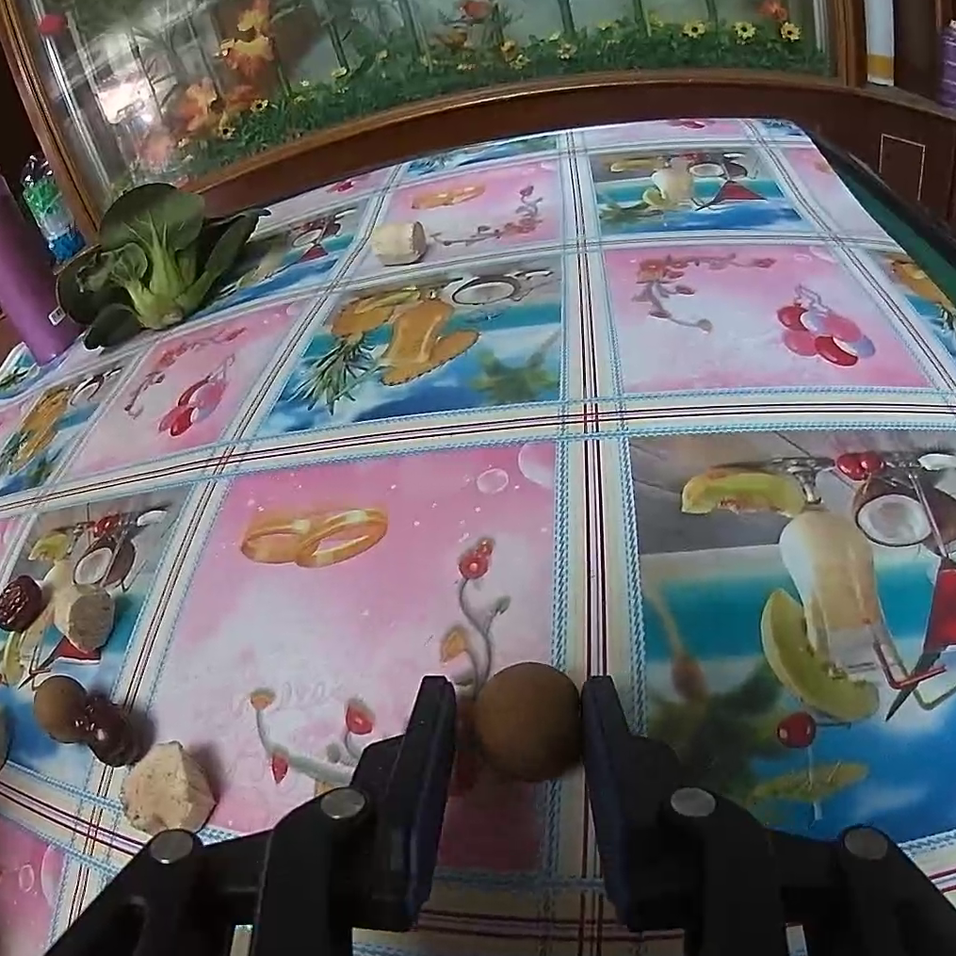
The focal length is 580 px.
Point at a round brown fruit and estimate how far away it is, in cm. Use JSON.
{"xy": [526, 721], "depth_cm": 11.6}
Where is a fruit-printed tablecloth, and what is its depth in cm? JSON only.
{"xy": [712, 340], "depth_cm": 20.9}
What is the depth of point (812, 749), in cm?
11.3
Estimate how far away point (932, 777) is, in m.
0.100
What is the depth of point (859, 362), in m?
0.189
